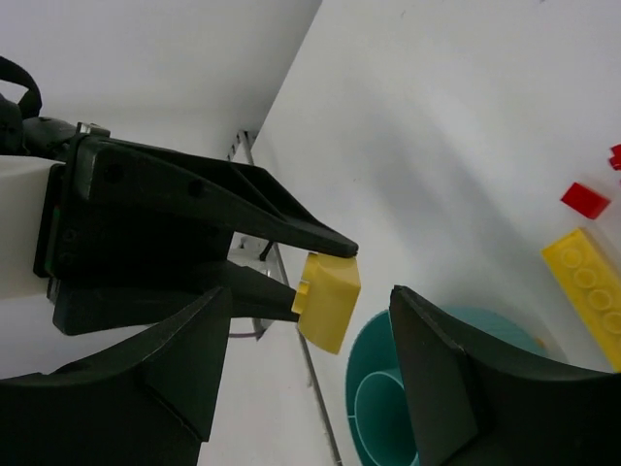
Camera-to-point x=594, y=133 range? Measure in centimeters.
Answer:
26.6 cm
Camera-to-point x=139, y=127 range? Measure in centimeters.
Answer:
77.1 cm
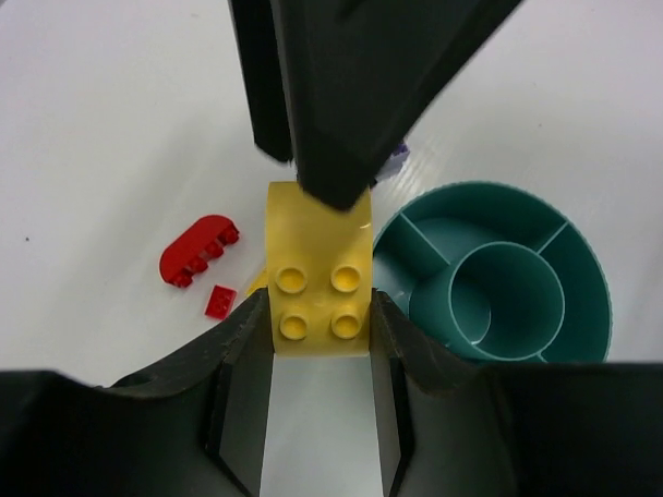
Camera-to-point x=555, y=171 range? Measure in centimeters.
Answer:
36.2 cm
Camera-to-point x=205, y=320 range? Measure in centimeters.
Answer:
32.6 cm
